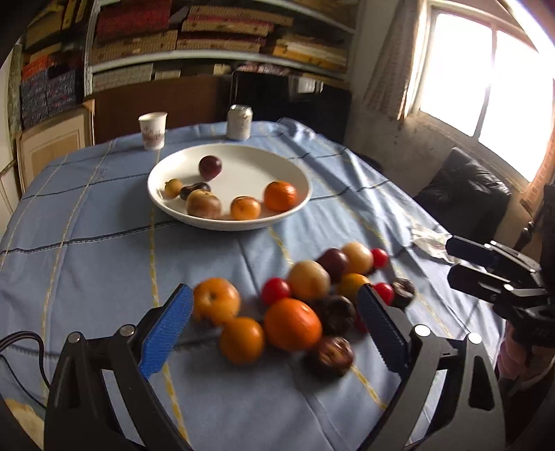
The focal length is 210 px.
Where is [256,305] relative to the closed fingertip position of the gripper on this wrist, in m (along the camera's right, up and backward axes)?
(-0.017, -0.040, -0.069)

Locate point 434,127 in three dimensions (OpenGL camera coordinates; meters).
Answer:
(1.100, 0.698, -1.034)

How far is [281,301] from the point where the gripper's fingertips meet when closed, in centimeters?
4.7

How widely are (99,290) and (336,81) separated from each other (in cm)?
185.4

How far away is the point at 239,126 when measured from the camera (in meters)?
0.51

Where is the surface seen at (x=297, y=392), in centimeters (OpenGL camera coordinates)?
(1.9, -13.4, -13.7)

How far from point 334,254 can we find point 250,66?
145.3 centimetres

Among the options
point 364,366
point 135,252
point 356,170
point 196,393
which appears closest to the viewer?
point 196,393

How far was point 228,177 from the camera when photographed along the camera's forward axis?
0.37 meters

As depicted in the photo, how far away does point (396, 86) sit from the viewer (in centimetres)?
103.4

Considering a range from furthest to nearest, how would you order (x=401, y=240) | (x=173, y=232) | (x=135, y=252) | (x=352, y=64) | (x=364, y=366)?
(x=352, y=64), (x=401, y=240), (x=173, y=232), (x=135, y=252), (x=364, y=366)

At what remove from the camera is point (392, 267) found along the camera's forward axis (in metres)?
0.26

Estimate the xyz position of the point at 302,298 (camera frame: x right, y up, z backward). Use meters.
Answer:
(0.027, -0.066, -0.196)

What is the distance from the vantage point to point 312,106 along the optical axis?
4.388ft

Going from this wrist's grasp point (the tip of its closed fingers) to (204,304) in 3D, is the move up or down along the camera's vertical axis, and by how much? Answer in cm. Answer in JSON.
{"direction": "down", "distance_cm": 2.7}

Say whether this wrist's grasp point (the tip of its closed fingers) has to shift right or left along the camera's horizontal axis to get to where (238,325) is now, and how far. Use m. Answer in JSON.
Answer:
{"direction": "left", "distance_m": 0.027}

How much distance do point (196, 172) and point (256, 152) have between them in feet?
0.42

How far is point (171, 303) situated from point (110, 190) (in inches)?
13.27

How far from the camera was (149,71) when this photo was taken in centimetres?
84.3

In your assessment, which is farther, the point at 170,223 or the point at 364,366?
the point at 170,223

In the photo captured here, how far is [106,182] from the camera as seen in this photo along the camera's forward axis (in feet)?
1.02

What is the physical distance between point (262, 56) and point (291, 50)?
0.20m

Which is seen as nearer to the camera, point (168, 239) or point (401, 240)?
point (168, 239)

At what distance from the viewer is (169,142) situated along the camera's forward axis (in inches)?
18.96

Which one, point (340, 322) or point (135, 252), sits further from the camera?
point (135, 252)

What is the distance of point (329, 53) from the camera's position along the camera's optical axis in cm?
117.9

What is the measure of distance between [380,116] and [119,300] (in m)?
1.79
